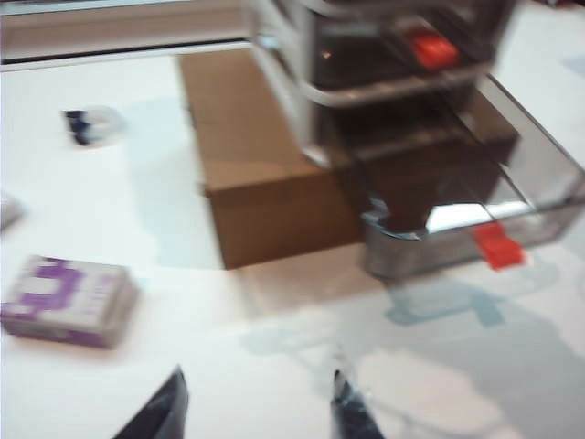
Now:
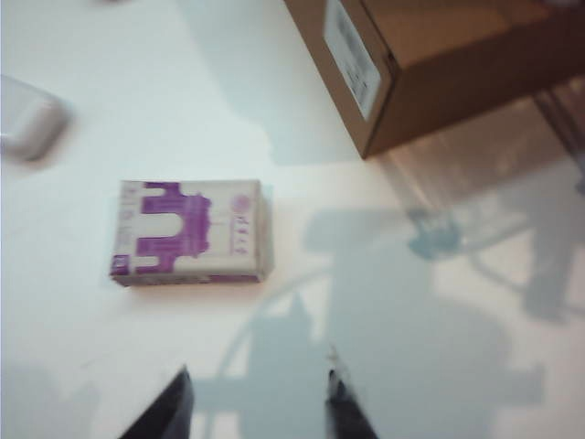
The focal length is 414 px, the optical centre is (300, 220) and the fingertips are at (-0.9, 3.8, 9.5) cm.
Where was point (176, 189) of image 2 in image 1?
[62, 263]
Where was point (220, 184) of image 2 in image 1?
[96, 265]
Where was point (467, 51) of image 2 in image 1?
[263, 189]
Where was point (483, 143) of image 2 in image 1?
[317, 271]
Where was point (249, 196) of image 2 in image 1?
[111, 275]
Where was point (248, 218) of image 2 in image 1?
[103, 290]
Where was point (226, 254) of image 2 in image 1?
[78, 313]
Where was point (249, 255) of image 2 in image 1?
[95, 317]
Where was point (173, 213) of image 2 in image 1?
[55, 279]
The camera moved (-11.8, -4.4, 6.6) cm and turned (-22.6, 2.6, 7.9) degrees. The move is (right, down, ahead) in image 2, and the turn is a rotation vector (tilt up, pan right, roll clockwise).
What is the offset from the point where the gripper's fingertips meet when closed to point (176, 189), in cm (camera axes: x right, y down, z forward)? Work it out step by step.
Same point in image 1: (62, 263)
Lens distortion: small
Corrected for the turn = (62, 263) rotated by (22.6, -2.6, -7.9) degrees = (28, 132)
Disparity in x = 28 − 176 = -148 px
Pixels from centre = 28 − 300 = -272 px
Depth = (focal length × move right − pixels from centre × move ahead) / disparity = (414 × (-11.8) − (-272) × 6.6) / (-148) = (-4885.2 − (-1795.2)) / (-148) = -3090 / (-148) = 20.9 cm
Right of the camera = (x − centre x) × depth / focal length = (176 − 300) × 20.9 / 414 = -6.3 cm
Down from the camera = (y − centre y) × depth / focal length = (189 − 220) × 20.9 / 414 = -1.6 cm
From the fingertips = (right, down, depth) − fingertips = (-6.3, -1.6, 20.9) − (-0.9, 3.8, 9.5) = (-5.4, -5.4, 11.4) cm
Is that point where the fingertips would close? no
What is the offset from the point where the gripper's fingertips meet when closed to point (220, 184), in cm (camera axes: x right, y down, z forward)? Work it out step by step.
Same point in image 1: (96, 265)
Lens distortion: small
Corrected for the turn = (96, 265) rotated by (22.6, -2.6, -7.9) degrees = (64, 129)
Disparity in x = 64 − 220 = -156 px
Pixels from centre = 64 − 300 = -236 px
Depth = (focal length × move right − pixels from centre × move ahead) / disparity = (414 × (-11.8) − (-236) × 6.6) / (-156) = (-4885.2 − (-1557.6)) / (-156) = -3327.6 / (-156) = 21.3 cm
Right of the camera = (x − centre x) × depth / focal length = (220 − 300) × 21.3 / 414 = -4.1 cm
Down from the camera = (y − centre y) × depth / focal length = (184 − 220) × 21.3 / 414 = -1.9 cm
From the fingertips = (right, down, depth) − fingertips = (-4.1, -1.9, 21.3) − (-0.9, 3.8, 9.5) = (-3.2, -5.7, 11.8) cm
Is that point where the fingertips would close? no
